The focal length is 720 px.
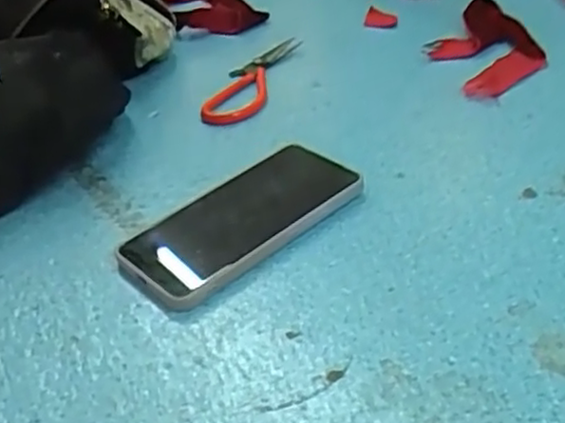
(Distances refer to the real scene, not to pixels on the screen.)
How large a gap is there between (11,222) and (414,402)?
317mm

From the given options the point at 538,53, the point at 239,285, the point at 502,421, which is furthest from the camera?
the point at 538,53

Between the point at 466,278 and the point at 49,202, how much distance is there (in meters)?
0.304

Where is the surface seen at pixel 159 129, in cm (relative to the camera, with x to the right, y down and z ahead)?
(-10.4, -6.9, 61.0)

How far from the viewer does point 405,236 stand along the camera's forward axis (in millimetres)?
463

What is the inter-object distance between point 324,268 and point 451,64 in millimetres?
288

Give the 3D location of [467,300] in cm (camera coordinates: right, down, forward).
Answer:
(10.6, 5.1, 41.5)

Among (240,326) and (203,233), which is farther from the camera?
(203,233)

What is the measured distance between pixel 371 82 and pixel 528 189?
0.189 m

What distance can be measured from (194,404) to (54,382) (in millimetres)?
82

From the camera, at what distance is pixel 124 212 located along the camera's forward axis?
1.696ft

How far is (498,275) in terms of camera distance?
427 millimetres

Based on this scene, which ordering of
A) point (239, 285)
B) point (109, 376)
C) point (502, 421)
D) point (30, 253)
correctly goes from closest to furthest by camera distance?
point (502, 421) → point (109, 376) → point (239, 285) → point (30, 253)

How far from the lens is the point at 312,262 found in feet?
1.501

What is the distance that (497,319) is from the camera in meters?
0.401

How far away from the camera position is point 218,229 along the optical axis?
1.544ft

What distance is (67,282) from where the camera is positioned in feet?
1.515

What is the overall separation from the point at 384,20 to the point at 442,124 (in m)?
0.214

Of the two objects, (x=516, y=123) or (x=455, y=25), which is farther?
(x=455, y=25)

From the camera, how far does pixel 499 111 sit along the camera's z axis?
0.576m

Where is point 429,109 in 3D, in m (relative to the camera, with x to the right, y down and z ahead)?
(0.118, -0.082, 0.578)

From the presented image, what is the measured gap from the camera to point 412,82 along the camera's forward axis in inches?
24.38

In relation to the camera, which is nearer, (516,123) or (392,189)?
(392,189)
